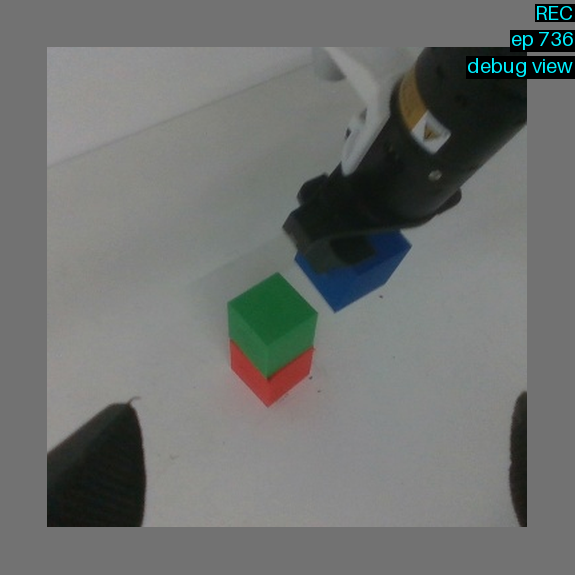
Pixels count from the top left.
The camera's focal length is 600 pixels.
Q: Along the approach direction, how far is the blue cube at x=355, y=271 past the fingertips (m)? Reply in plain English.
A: Looking down the gripper's axis, the fingertips are behind the blue cube at x=355, y=271 by 0.264m.
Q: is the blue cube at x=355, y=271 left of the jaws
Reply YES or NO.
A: NO
